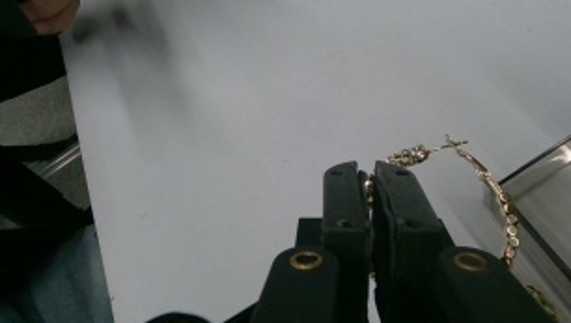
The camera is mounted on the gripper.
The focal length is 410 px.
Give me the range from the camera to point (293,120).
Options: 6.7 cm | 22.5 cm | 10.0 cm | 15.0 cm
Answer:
22.5 cm
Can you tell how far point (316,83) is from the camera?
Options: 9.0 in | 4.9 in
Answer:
9.0 in
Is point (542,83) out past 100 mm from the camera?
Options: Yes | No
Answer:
Yes
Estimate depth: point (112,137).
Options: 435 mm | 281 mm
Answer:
281 mm
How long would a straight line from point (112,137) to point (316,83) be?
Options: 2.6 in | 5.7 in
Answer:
5.7 in
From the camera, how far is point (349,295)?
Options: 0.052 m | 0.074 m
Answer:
0.074 m
